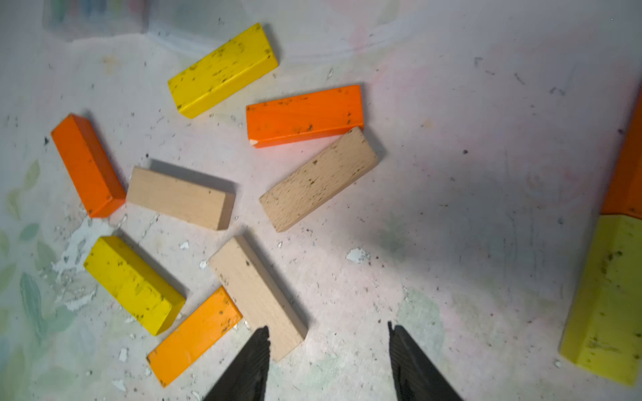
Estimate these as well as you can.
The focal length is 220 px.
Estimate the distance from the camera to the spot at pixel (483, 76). About 6.5 in.
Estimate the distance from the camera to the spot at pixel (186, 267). About 7.8 in.
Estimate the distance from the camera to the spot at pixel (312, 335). About 6.9 in.
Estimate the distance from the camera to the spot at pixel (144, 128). About 8.4 in.
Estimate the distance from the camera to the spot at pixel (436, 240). About 6.5 in.
